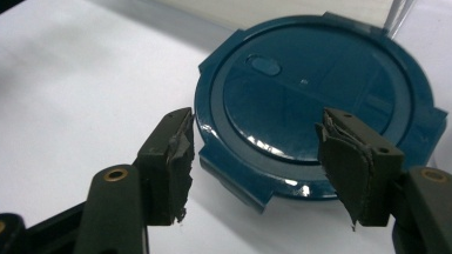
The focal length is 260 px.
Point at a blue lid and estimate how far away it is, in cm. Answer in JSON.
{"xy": [304, 64], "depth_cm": 18.1}
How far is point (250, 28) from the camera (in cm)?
21.0
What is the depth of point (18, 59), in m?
0.36
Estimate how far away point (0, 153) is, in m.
0.27
